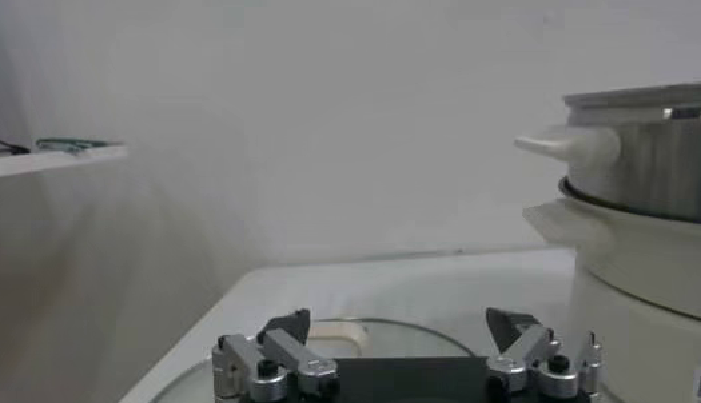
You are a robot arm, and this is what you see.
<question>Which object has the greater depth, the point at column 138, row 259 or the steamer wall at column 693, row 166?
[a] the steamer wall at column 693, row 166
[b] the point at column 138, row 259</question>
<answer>[b] the point at column 138, row 259</answer>
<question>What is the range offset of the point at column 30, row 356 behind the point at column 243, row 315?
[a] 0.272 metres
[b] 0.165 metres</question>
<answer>[a] 0.272 metres</answer>
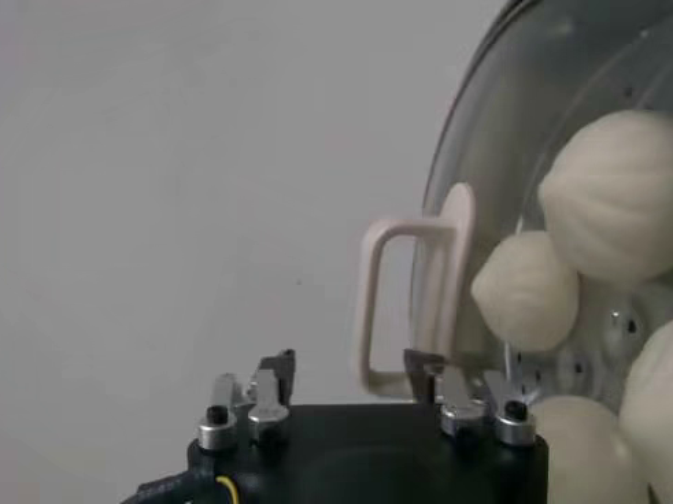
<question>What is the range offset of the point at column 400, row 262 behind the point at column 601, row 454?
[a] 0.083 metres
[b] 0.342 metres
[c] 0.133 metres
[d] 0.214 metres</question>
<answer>[b] 0.342 metres</answer>
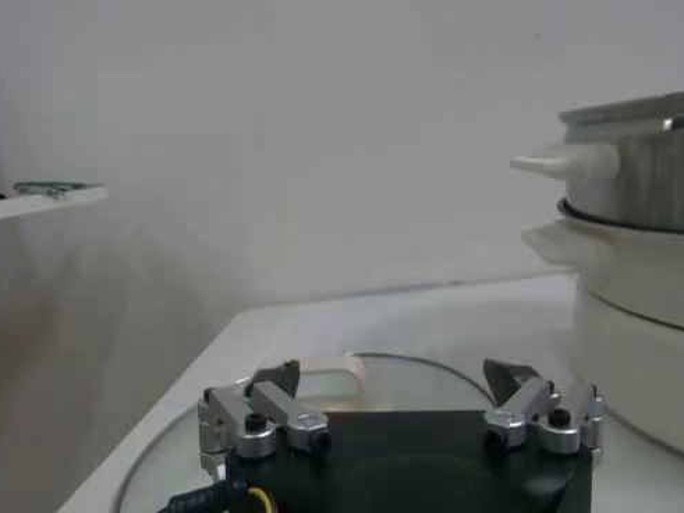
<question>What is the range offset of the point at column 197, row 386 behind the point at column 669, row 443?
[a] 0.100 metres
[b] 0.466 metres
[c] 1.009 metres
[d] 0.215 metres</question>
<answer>[d] 0.215 metres</answer>
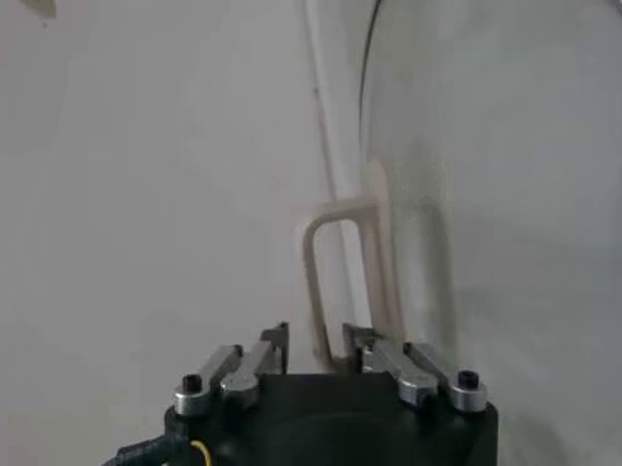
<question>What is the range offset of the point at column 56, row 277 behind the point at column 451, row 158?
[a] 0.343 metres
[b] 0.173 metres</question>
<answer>[a] 0.343 metres</answer>
